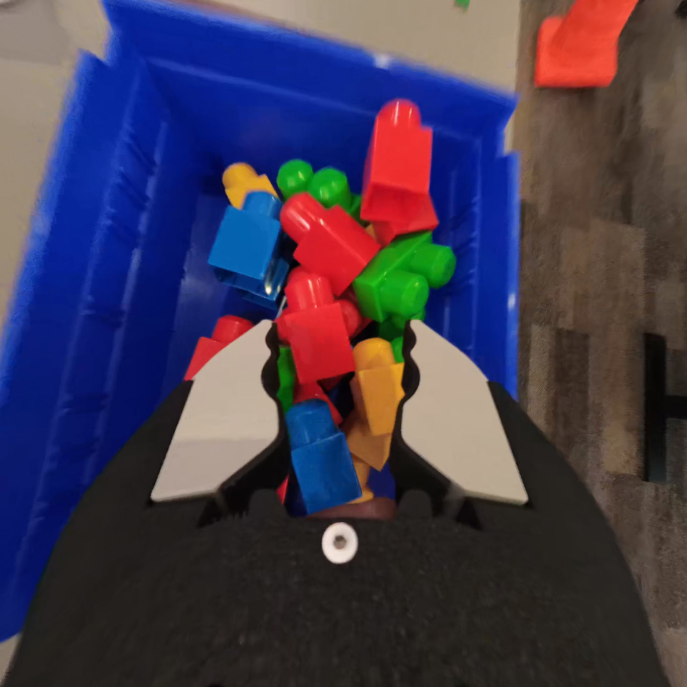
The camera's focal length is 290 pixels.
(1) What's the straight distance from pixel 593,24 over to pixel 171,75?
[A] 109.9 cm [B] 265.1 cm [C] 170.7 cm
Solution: C
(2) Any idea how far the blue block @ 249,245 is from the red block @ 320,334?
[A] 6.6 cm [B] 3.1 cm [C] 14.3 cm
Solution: A
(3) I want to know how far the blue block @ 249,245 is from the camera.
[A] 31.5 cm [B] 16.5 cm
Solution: B
